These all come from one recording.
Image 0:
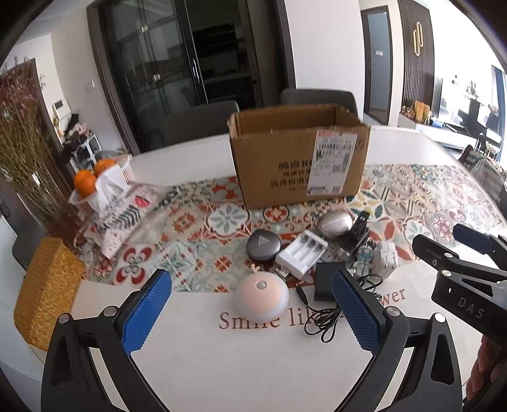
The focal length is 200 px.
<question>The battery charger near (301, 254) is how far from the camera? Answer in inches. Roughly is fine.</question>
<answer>11</answer>
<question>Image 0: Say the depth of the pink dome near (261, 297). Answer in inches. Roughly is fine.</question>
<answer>9</answer>
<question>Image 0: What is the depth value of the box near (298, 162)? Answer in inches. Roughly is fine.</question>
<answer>12</answer>
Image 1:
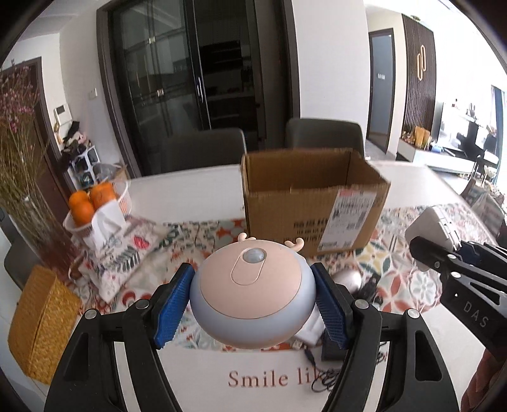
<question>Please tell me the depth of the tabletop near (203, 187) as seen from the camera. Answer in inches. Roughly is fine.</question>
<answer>23</answer>
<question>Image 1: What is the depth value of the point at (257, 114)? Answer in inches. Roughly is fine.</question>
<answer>61</answer>
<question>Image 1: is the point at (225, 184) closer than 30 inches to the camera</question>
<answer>yes</answer>
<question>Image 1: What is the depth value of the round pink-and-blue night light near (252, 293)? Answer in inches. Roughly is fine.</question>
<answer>3</answer>
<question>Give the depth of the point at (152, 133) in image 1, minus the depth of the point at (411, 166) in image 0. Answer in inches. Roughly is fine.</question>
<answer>42</answer>
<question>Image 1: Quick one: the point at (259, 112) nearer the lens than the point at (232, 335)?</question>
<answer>no</answer>
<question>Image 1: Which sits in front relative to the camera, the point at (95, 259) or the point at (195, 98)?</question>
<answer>point at (95, 259)</answer>
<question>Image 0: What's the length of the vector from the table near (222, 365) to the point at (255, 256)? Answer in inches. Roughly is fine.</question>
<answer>6</answer>
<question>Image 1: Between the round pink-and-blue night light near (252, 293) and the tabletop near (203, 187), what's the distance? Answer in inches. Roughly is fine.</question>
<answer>21</answer>
